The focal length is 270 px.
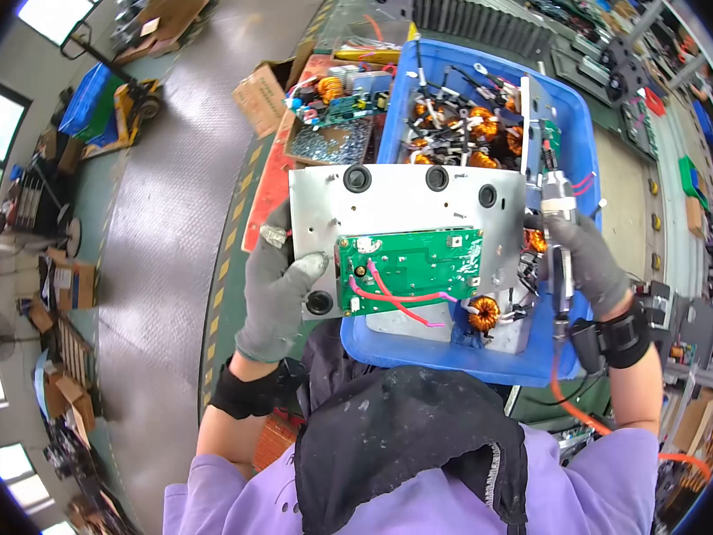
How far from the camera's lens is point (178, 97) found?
4.954 ft

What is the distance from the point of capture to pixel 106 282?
166.6cm

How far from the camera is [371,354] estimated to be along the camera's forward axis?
1.236ft

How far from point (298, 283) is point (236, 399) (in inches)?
5.85

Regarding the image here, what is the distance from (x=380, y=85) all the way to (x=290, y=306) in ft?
1.758

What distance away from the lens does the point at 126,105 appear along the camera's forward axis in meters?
1.182

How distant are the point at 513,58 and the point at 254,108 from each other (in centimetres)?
96.7

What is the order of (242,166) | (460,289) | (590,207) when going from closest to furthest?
(460,289) → (590,207) → (242,166)

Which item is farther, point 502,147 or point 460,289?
point 502,147

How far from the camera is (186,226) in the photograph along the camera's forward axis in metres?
1.452

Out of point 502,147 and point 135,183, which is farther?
point 135,183

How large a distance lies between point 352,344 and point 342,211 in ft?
0.689

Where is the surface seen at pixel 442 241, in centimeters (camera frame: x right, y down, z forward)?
(8.6, -2.6, 26.3)

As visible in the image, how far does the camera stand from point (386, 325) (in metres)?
0.547

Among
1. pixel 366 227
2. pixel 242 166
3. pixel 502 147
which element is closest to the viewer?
pixel 366 227

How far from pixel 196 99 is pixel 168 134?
1.138ft

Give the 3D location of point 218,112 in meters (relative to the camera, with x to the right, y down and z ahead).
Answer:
(-0.960, -1.073, 1.494)

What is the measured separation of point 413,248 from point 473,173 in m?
0.108

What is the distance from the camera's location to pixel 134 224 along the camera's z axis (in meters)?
1.519

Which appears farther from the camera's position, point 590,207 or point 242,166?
point 242,166

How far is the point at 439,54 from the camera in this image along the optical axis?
40.5 cm

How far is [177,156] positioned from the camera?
1.484m

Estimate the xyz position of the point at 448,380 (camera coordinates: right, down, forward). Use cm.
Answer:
(11.3, 13.9, 30.2)
